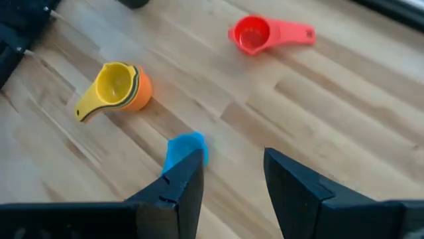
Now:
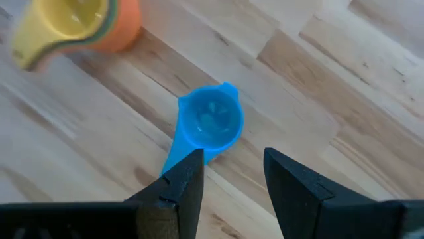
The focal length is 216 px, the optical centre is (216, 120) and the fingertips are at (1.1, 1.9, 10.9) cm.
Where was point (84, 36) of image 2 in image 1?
[117, 103]
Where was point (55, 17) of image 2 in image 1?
[103, 92]
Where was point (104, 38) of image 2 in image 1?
[128, 103]
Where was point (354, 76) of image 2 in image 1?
[281, 130]
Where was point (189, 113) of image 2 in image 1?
[174, 150]
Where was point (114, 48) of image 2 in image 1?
[134, 109]
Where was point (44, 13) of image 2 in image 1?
[97, 90]
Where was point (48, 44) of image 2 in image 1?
[96, 107]
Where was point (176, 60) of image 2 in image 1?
[170, 117]
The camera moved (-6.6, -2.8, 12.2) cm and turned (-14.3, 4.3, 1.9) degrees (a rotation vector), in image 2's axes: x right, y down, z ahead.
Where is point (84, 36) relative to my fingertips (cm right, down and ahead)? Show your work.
Match in image 1: (117, 103)
Lens distortion: small
With the camera's turn undone = (117, 103) rotated by (14.3, -4.3, -1.9) degrees = (89, 49)
Parallax in y = 49 - 36 = 13 px
Pixels from centre = 49 - 120 = -71 px
Depth = (focal length · move down - pixels from centre · move ahead) / parallax = (216 · (-2.8) - (-71) · 12.2) / 13 = (-604.8 - (-866.2)) / 13 = 261.4 / 13 = 20.1 cm
Right of the camera ≈ -12.5 cm
Down from the camera ≈ -7.9 cm
From the fingertips = (right, down, depth) - fingertips = (-12.5, -7.9, 20.1) - (1.1, 1.9, 10.9) = (-13.6, -9.8, 9.2) cm
Would the fingertips close on that exact spot? no
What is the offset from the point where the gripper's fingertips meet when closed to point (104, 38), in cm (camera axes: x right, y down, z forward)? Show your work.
Match in image 1: (128, 103)
Lens distortion: small, but the shift is too small to rely on once the turn is undone
Depth ≈ 20.4 cm
Right of the camera = (x - centre x) · depth / focal length = (104 - 216) · 20.4 / 216 = -10.6 cm
Down from the camera = (y - centre y) · depth / focal length = (38 - 120) · 20.4 / 216 = -7.7 cm
From the fingertips = (right, down, depth) - fingertips = (-10.6, -7.7, 20.4) - (1.1, 1.9, 10.9) = (-11.7, -9.6, 9.5) cm
Would the fingertips close on that exact spot? no
